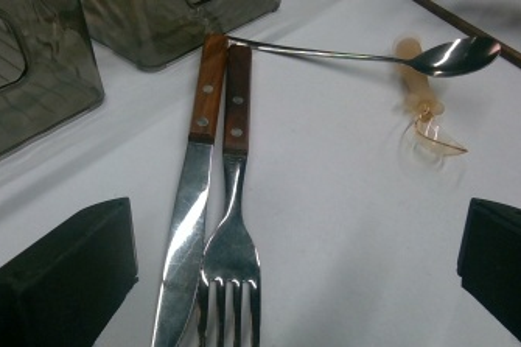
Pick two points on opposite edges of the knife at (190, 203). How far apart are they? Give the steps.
True size ≈ 1.3 cm
Opposite edges: (174, 201), (203, 206)
Size in the image = √((203 − 174)² + (206 − 201)²) = 29 px
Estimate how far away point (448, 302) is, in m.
0.14
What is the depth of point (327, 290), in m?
0.14
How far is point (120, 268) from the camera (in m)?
0.08
